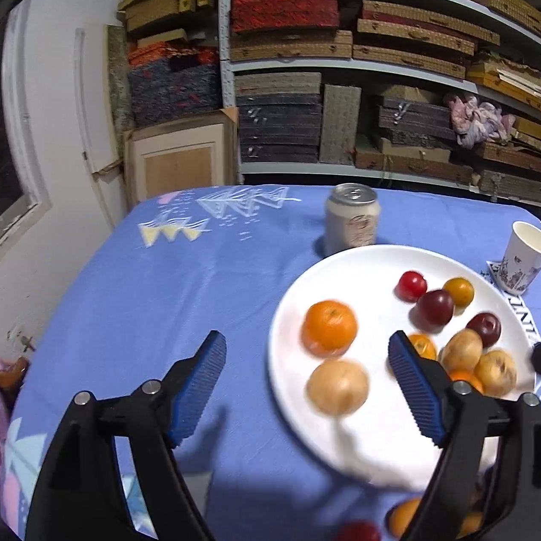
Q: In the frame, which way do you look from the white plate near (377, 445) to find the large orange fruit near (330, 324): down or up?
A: Up.
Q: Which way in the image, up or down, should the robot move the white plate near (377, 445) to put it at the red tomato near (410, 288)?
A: Up.
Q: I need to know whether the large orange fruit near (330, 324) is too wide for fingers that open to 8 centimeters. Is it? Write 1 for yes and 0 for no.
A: 0
